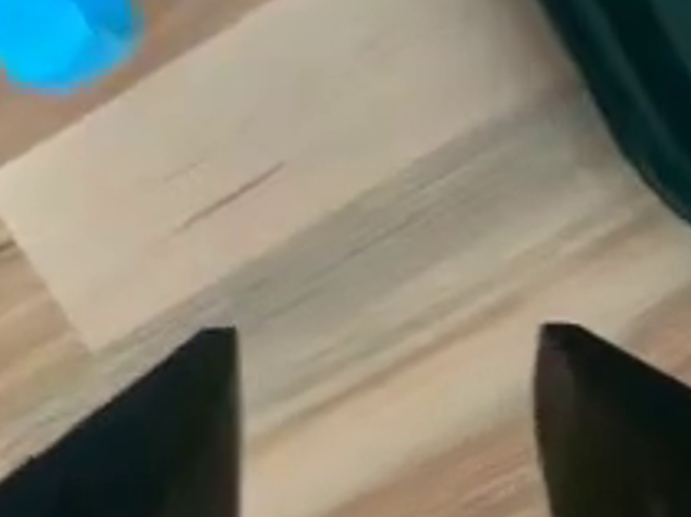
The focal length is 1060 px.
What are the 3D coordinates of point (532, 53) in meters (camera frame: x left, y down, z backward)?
(-0.038, -0.042, -0.217)

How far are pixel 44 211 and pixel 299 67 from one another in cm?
6.1

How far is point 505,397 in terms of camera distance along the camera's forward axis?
23.9 centimetres

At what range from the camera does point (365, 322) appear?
0.23 m

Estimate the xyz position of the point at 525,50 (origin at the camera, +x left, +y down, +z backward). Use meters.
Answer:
(-0.037, -0.043, -0.217)

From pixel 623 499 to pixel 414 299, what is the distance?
0.471ft

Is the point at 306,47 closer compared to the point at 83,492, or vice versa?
the point at 83,492

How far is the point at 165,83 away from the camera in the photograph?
21.2cm

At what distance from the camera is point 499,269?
0.23m

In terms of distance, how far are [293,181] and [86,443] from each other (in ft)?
0.48

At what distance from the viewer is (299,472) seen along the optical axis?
239mm

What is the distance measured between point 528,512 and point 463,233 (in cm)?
6.8

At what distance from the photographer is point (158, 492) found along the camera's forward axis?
7.0 centimetres

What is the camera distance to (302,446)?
0.780 feet

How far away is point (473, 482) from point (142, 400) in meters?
0.17

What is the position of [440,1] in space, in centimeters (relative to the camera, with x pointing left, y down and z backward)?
(-1.9, -5.2, -21.3)

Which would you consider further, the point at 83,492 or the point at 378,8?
the point at 378,8

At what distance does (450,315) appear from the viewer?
0.23 m

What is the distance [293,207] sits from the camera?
0.729 ft
